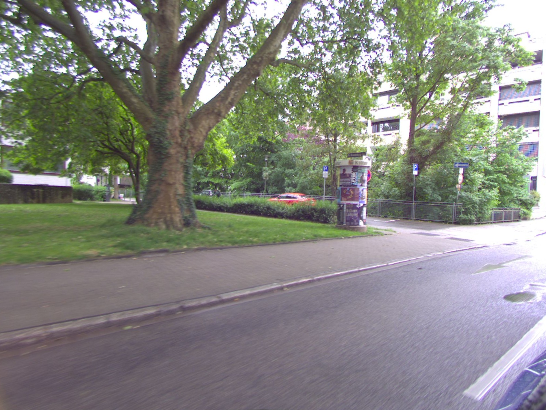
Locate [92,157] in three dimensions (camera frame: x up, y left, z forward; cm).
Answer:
(347, 1374, 2539)

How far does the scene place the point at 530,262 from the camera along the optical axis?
8610mm

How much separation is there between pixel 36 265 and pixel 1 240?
90.9 inches

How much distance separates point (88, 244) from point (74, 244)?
260 mm

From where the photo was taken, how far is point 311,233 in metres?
11.5

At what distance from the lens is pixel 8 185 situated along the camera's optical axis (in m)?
21.3

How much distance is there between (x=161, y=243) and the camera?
25.7 ft

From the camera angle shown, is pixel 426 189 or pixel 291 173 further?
pixel 291 173

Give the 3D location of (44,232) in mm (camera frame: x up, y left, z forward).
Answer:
(-684, 5942, 8659)

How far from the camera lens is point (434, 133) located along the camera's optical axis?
78.5 ft

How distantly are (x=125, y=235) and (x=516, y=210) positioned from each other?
2727 centimetres

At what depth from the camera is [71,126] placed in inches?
692

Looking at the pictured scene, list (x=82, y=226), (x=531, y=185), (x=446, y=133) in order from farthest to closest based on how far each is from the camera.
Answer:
1. (x=531, y=185)
2. (x=446, y=133)
3. (x=82, y=226)

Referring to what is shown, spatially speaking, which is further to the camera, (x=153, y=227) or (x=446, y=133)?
(x=446, y=133)

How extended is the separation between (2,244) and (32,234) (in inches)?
65.0

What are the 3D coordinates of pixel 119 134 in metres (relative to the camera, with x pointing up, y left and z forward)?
(4.75, 10.75, 23.38)

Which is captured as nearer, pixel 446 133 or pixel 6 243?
pixel 6 243

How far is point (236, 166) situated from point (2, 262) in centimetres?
3133

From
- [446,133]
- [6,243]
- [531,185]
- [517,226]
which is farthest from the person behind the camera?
[531,185]

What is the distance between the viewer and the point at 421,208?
25148mm

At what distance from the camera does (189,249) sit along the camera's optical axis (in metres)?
7.95

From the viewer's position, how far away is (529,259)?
9.22m

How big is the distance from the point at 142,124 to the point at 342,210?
27.3 ft
